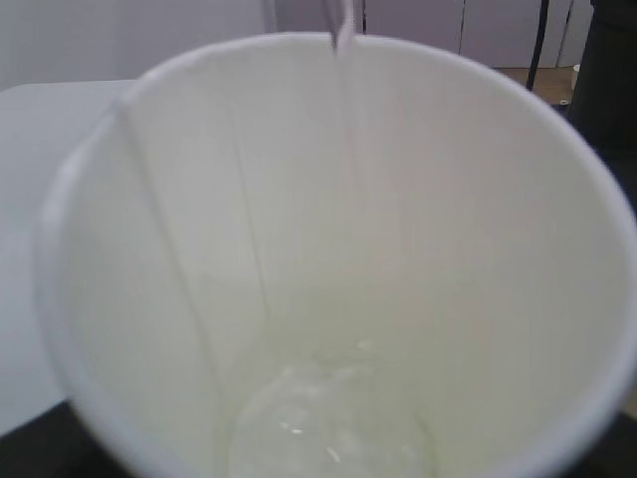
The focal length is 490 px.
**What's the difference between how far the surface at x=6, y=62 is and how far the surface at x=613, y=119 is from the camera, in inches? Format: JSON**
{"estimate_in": 11.6}

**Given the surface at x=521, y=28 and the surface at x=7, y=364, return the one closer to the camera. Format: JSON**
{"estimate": "surface at x=7, y=364"}

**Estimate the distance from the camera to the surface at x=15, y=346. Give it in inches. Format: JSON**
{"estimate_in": 11.7}

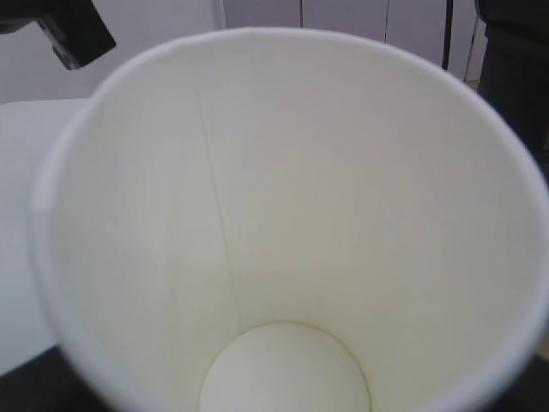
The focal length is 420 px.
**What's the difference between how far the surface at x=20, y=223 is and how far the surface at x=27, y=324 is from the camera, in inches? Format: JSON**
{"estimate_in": 3.7}

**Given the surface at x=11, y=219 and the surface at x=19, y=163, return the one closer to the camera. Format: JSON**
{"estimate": "surface at x=11, y=219"}

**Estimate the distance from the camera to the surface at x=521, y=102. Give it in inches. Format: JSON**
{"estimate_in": 12.8}

